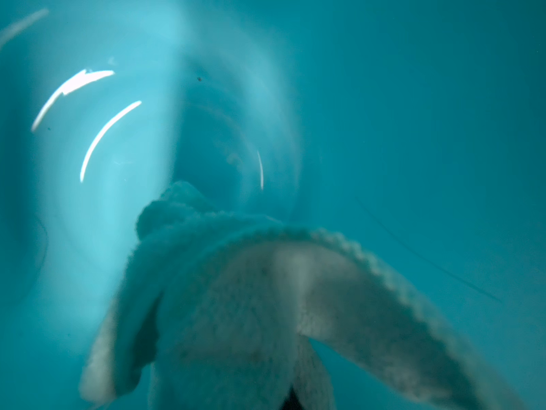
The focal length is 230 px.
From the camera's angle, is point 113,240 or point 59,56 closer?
point 59,56

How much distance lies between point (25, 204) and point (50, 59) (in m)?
0.060

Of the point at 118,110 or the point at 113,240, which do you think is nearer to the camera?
the point at 118,110

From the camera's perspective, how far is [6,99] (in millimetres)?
74

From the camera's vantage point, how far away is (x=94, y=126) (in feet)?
0.313

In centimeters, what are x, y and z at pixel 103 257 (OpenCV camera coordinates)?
(-9.6, 2.8, 11.9)

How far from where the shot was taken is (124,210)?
0.383 ft

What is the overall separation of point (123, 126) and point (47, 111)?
2.8 centimetres

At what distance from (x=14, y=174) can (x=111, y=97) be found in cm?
5.1

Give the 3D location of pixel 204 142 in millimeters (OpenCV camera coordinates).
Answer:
(-38, -31, 120)

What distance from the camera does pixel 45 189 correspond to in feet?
0.309

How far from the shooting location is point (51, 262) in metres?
0.103

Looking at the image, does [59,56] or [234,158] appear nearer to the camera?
[59,56]

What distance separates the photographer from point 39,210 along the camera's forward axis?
0.095 metres

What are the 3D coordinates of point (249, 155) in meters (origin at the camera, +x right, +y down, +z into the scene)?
(-0.014, -0.026, 0.126)

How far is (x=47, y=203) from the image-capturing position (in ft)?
0.316

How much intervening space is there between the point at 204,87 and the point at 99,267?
108 millimetres

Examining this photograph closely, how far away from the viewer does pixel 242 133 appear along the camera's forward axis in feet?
0.397

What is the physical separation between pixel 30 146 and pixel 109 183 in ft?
0.106

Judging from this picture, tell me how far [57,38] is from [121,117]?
32mm

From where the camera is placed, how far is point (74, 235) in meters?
0.108
